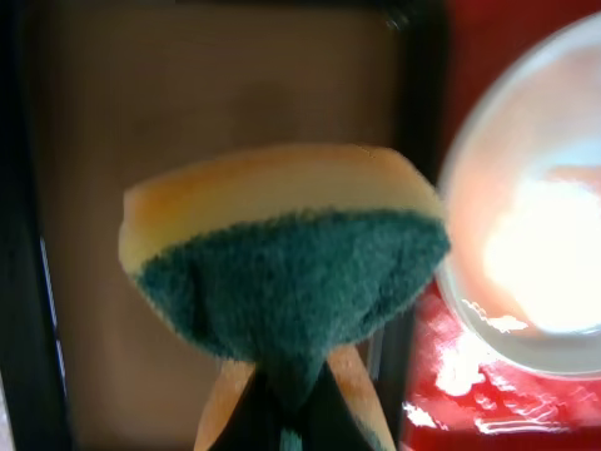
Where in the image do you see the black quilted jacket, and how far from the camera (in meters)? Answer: Not in frame
Find the white plate. Give the pixel, then the depth in meters. Answer: [577, 213], 0.218 meters
camera to point [65, 228] distance pls Answer: About 0.197 meters
Where in the image can you see the sponge? Answer: [284, 256]
